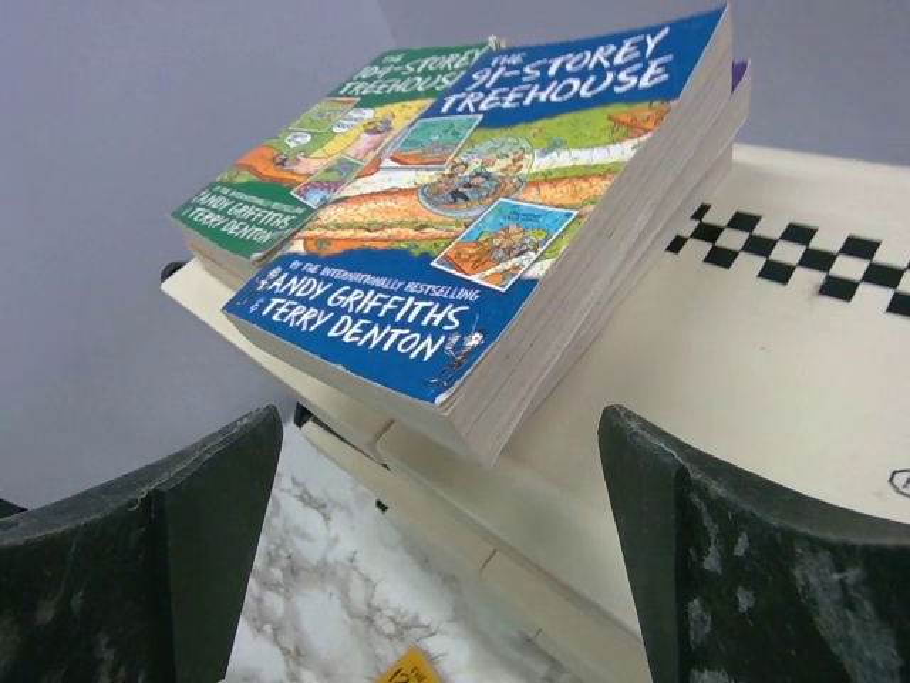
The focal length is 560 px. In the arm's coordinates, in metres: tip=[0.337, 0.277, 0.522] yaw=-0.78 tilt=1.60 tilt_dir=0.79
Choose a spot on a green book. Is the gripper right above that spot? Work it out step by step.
Green book: at (242, 216)
Going straight down, the gripper lands at: (446, 434)
Offset right in the image ≈ -0.126 m
Offset up in the image ≈ 0.174 m
Image right, in the arm's axes = (cos(yaw), sin(yaw)) = (cos(-0.78), sin(-0.78)) = (0.711, -0.703)
Image up, in the arm's axes = (-sin(yaw), cos(yaw)) = (0.703, 0.711)
Move = offset right * image right + offset up * image up = -0.126 * (0.711, -0.703) + 0.174 * (0.703, 0.711) = (0.033, 0.212) m
Goal = tip + move = (0.337, 0.277) + (0.033, 0.212) = (0.370, 0.489) m
Distance to move = sqrt(0.033^2 + 0.212^2) = 0.215 m
Lined up (within 0.02 m)? 0.215 >= 0.02, so no
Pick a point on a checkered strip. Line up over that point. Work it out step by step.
Checkered strip: at (886, 276)
Going straight down, the gripper lands at: (446, 434)
Offset right in the image ≈ 0.166 m
Offset up in the image ≈ 0.085 m
Image right, in the arm's axes = (cos(yaw), sin(yaw)) = (cos(-0.78), sin(-0.78)) = (0.711, -0.703)
Image up, in the arm's axes = (-sin(yaw), cos(yaw)) = (0.703, 0.711)
Move = offset right * image right + offset up * image up = 0.166 * (0.711, -0.703) + 0.085 * (0.703, 0.711) = (0.178, -0.056) m
Goal = tip + move = (0.337, 0.277) + (0.178, -0.056) = (0.515, 0.221) m
Distance to move = sqrt(0.178^2 + (-0.056)^2) = 0.187 m
Lined up to begin with (within 0.02 m)? 0.187 >= 0.02, so no
